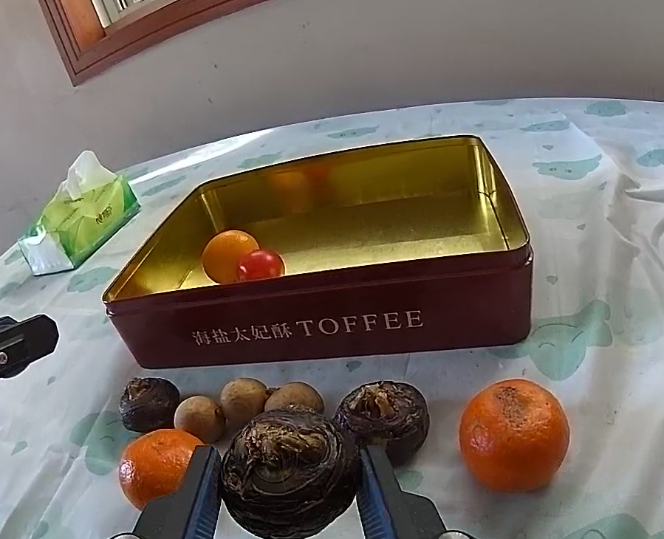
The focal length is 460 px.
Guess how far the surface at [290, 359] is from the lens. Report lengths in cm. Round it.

24 centimetres, roughly.

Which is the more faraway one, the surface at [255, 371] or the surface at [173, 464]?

It's the surface at [255, 371].

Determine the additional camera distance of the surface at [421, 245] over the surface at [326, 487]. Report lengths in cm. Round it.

About 20 centimetres further away.

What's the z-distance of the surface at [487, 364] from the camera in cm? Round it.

The depth is 20 centimetres.

